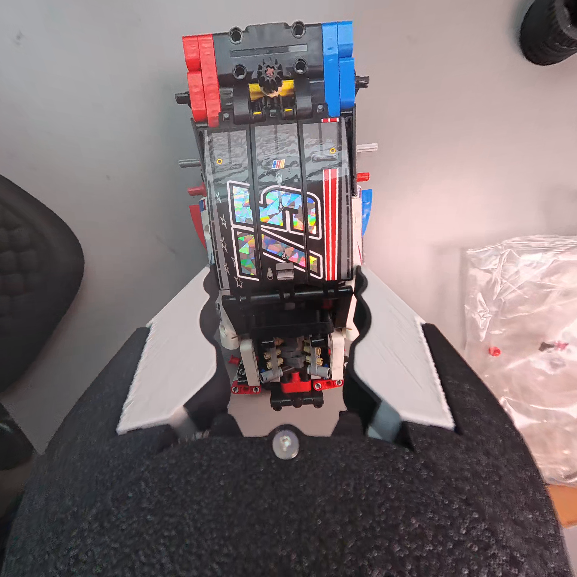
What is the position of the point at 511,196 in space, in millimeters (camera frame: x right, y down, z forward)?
(170, -71, 185)

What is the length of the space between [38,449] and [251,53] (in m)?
0.365

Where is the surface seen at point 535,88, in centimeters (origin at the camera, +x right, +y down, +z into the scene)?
(17.4, -14.0, 17.0)

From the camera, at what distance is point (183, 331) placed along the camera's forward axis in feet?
0.282

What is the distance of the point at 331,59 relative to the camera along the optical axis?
0.126 m

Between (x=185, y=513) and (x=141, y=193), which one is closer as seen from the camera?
(x=185, y=513)

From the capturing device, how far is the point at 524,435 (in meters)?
0.192

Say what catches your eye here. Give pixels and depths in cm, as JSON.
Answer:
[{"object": "car", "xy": [274, 203], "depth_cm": 12.1}]

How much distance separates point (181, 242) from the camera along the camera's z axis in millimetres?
193

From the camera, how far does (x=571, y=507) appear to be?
20.9 cm

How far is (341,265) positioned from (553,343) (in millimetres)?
191

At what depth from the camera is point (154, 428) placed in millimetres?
58

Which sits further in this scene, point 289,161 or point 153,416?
point 289,161

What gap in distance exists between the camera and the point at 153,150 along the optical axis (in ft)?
0.589

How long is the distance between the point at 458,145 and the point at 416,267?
9.2cm

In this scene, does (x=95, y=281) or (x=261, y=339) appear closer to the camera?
(x=261, y=339)

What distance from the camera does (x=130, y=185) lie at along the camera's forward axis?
0.606ft

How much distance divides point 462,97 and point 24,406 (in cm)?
44.1
